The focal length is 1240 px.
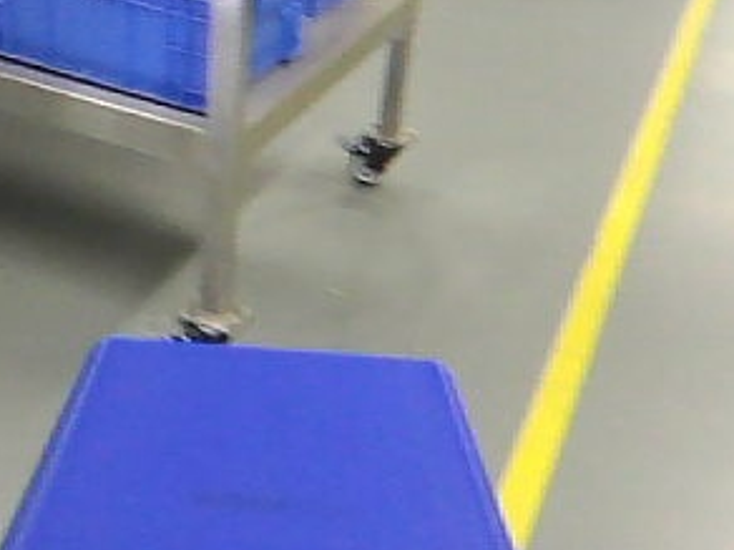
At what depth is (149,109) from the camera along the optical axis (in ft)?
5.602

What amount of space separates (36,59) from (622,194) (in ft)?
4.055

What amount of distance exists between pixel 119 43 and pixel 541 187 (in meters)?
1.065

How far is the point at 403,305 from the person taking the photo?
2.084 meters

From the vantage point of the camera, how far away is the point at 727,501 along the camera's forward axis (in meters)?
1.754

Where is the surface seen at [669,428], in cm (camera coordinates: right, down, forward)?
(44.6, 22.9, 188.5)

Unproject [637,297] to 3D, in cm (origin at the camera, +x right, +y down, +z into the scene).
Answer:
(46.1, 4.1, 219.3)

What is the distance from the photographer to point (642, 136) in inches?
109.73

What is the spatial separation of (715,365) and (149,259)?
0.942 m

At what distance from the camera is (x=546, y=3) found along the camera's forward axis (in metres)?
3.458

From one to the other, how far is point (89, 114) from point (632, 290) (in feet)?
3.318

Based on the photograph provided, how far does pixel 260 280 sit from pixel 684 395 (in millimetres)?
703

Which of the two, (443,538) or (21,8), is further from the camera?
(21,8)

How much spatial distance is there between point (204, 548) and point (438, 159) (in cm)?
248.2

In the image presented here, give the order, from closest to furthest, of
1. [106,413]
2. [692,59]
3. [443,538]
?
[443,538] → [106,413] → [692,59]

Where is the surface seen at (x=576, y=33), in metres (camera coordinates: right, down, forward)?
(0.530, -0.613, 3.295)

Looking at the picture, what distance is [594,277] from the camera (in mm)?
2234

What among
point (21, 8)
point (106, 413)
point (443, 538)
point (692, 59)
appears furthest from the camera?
point (692, 59)

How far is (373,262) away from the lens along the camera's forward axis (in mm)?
2193

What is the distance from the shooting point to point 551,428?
6.060ft

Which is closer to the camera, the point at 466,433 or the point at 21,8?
the point at 466,433

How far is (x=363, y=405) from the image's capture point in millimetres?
144

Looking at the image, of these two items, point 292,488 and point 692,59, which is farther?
point 692,59
